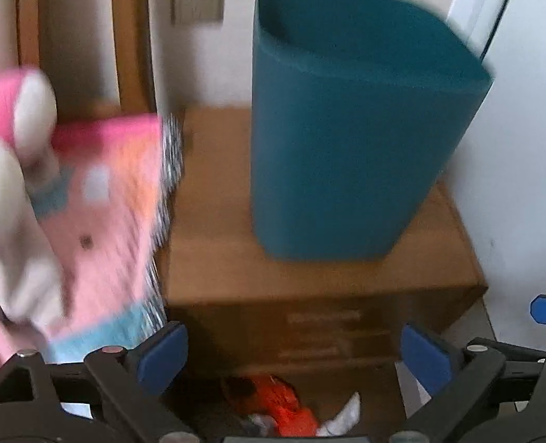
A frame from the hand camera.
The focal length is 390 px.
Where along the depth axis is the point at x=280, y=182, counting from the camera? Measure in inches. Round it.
about 15in
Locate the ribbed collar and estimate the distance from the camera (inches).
not in this picture
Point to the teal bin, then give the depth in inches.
x=351, y=121, 12in
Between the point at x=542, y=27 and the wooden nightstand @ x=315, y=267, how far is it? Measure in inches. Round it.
about 20in
